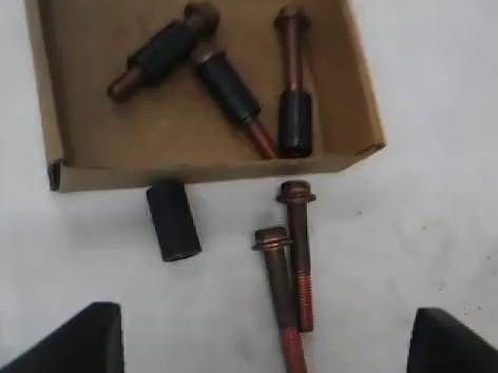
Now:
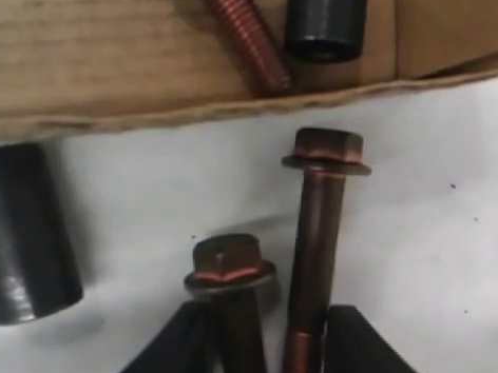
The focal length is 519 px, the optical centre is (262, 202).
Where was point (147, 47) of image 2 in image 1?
[221, 150]
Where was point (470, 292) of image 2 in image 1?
[370, 266]
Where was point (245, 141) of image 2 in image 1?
[262, 191]
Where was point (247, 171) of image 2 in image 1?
[264, 204]
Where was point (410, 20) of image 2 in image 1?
[329, 142]
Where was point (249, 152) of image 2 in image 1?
[264, 196]
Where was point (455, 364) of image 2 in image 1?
[367, 301]
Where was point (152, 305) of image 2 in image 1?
[224, 264]
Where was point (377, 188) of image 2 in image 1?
[322, 214]
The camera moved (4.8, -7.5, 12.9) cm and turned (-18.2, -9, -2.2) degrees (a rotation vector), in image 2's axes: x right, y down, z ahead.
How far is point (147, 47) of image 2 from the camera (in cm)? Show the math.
Same point in image 1: (221, 150)
Lens distortion: small
Without the rotation = (221, 150) rotated by (18.2, 9, 2.2) degrees = (309, -29)
Disparity in x = 309 − 147 = 162 px
Pixels from centre = 309 − 262 = 47 px
Depth = (focal length × move right − pixels from centre × move ahead) ÷ disparity = (519 × 4.8 − 47 × 12.9) ÷ 162 = (2491.2 − 606.3) ÷ 162 = 1884.9 ÷ 162 = 11.6 cm
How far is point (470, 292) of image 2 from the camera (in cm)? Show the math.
Same point in image 1: (370, 266)
Lens distortion: small
Without the rotation = (370, 266) rotated by (18.2, 9, 2.2) degrees = (462, 104)
Disparity in y = 104 − 292 = -188 px
Pixels from centre = 104 − 202 = -98 px
Depth = (focal length × move down − pixels from centre × move ahead) ÷ disparity = (519 × (-7.5) − (-98) × 12.9) ÷ (-188) = (-3892.5 − (-1264.2)) ÷ (-188) = -2628.3 ÷ (-188) = 14.0 cm
